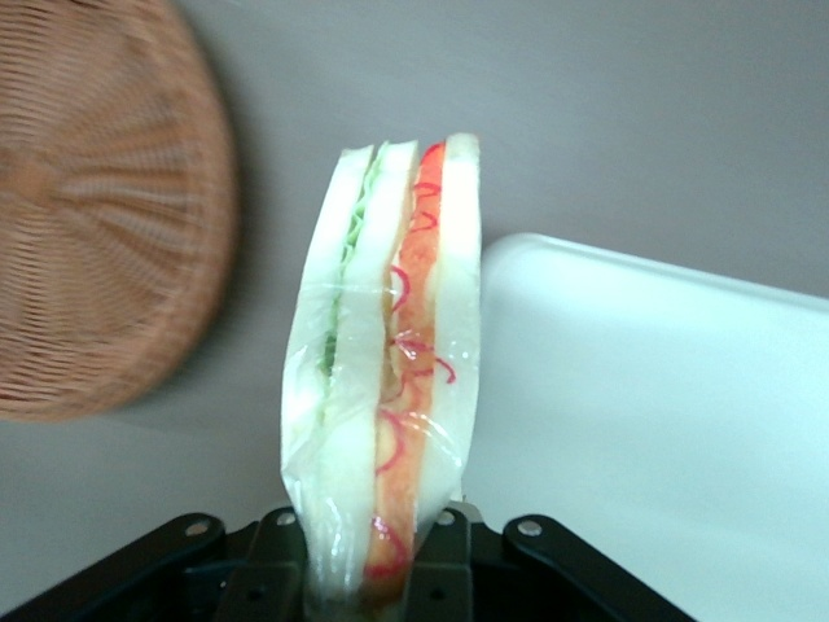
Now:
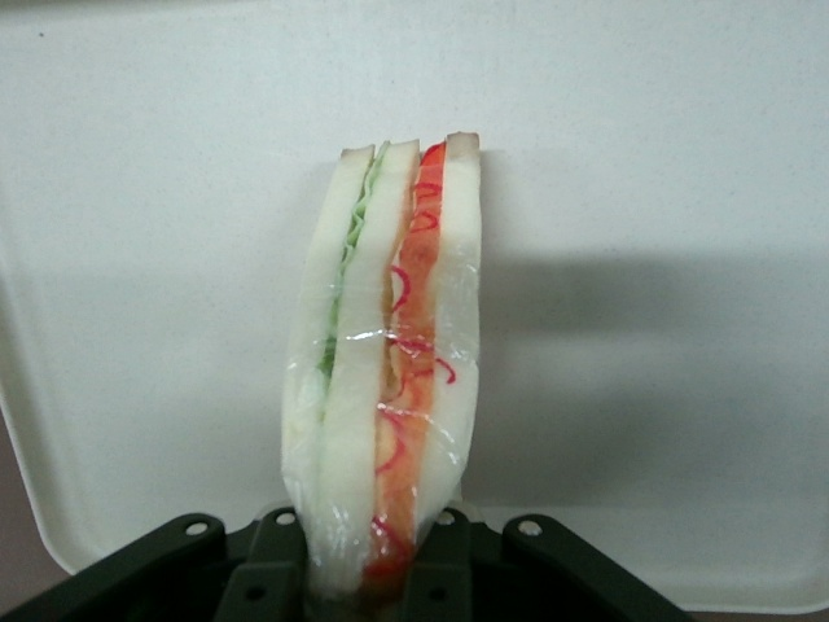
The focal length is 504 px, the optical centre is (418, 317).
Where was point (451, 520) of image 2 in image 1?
on the gripper
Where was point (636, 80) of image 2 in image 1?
out of view
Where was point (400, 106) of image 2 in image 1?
[763, 364]
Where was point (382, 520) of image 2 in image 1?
moved
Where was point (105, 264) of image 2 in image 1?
[533, 393]
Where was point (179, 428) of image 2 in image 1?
[529, 501]
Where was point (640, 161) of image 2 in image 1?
out of view
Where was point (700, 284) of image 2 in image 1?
out of view
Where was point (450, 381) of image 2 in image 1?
moved
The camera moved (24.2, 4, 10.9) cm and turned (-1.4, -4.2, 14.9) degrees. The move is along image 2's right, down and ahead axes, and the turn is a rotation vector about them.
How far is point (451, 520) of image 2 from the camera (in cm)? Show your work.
In image 1: it moves with the camera, so can't triangulate
Estimated depth ≈ 11.6 cm
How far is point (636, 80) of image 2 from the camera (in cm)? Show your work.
In image 1: out of view, so can't triangulate
Estimated depth ≈ 17.4 cm
